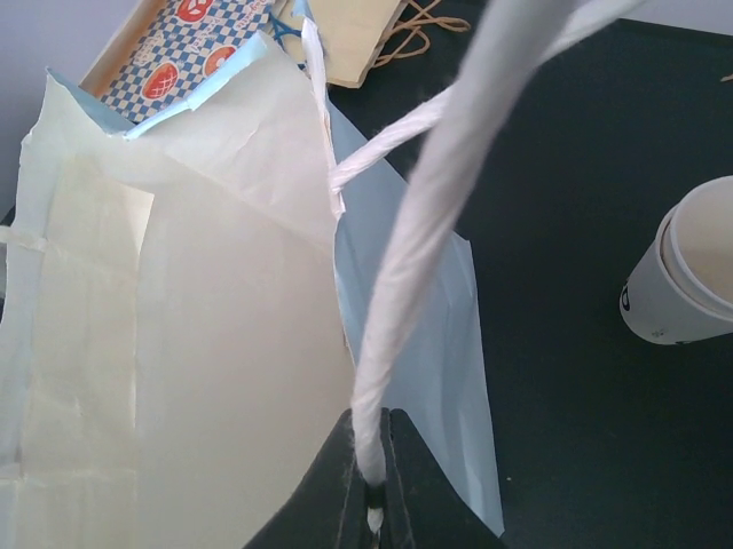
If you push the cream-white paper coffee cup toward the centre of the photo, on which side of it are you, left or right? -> right
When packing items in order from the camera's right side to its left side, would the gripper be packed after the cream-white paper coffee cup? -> yes
